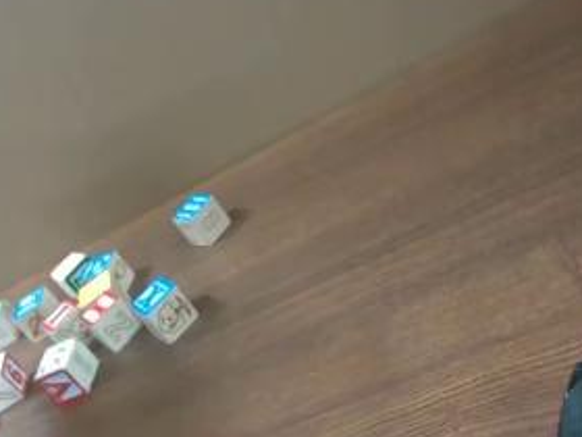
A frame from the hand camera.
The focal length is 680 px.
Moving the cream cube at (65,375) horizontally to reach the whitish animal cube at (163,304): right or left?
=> Right.
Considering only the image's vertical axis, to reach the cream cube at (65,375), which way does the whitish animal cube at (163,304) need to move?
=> Down.
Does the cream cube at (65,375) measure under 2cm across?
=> No.
